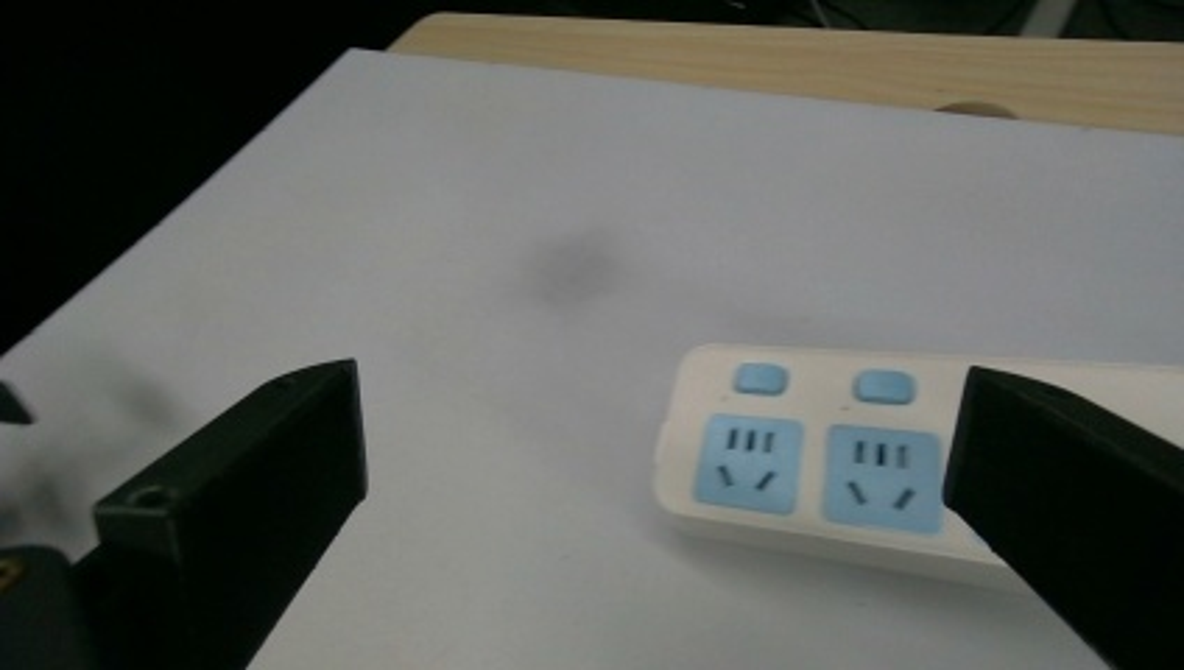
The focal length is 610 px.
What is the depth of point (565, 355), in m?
0.296
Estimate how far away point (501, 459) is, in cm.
27.6
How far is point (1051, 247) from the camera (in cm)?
24.7
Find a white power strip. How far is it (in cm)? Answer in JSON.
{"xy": [808, 431], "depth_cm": 20.8}
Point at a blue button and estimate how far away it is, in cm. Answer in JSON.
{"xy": [763, 378], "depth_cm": 22.3}
